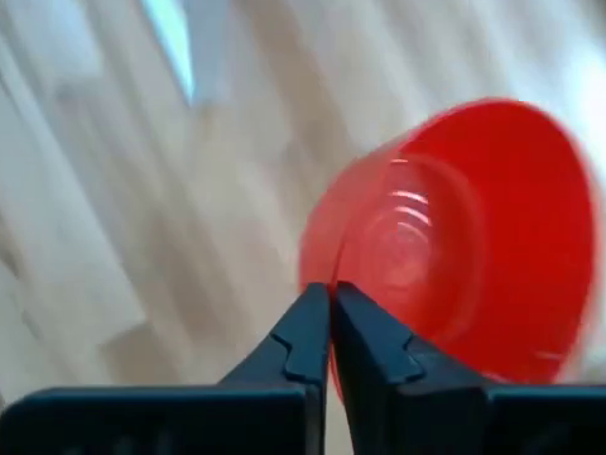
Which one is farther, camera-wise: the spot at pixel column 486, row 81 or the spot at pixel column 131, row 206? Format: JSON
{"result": "spot at pixel column 486, row 81"}
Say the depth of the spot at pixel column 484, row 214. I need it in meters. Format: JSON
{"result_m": 0.160}
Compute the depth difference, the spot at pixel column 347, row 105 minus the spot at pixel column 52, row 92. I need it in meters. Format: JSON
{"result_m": 0.039}
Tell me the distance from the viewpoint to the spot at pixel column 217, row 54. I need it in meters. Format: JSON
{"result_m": 0.250}
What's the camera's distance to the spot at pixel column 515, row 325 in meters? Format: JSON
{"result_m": 0.155}
